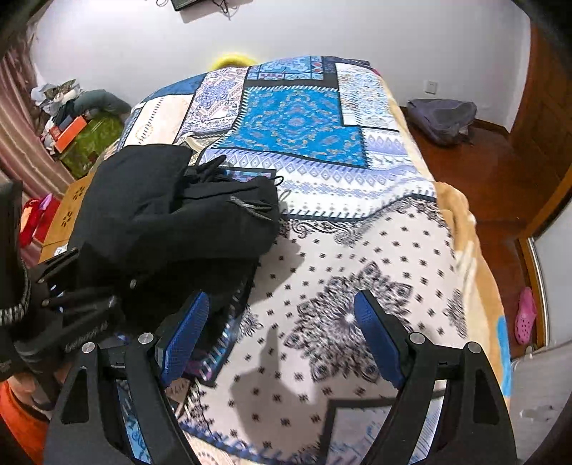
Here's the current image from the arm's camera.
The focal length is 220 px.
- further back: the point at [450, 116] or the point at [143, 141]: The point at [450, 116]
- more distant: the point at [335, 376] or the point at [344, 98]: The point at [344, 98]
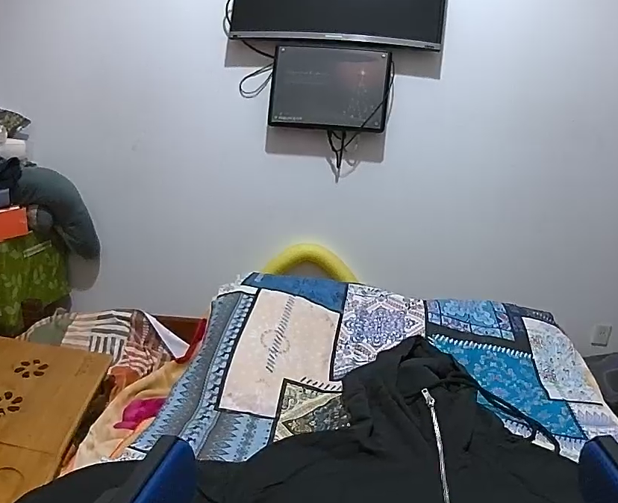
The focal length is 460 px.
- further back: the point at [195, 348] or the point at [56, 220]: The point at [56, 220]
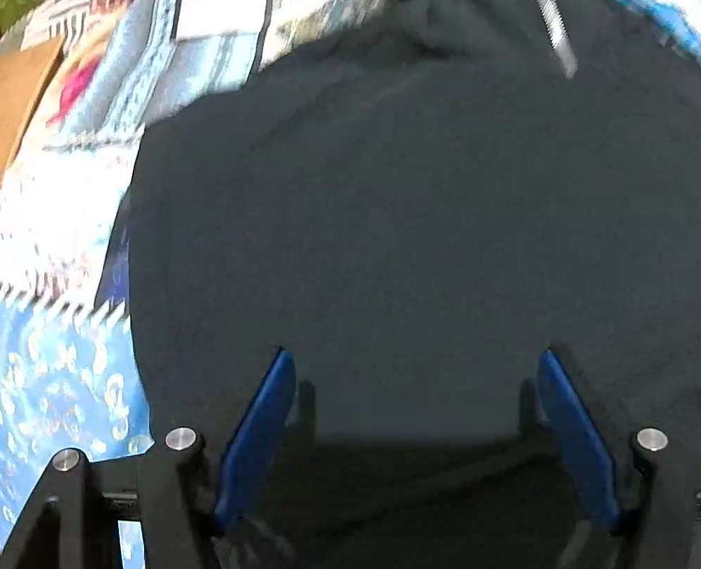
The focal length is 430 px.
- further back: the point at [222, 156] or the point at [266, 312]: The point at [222, 156]
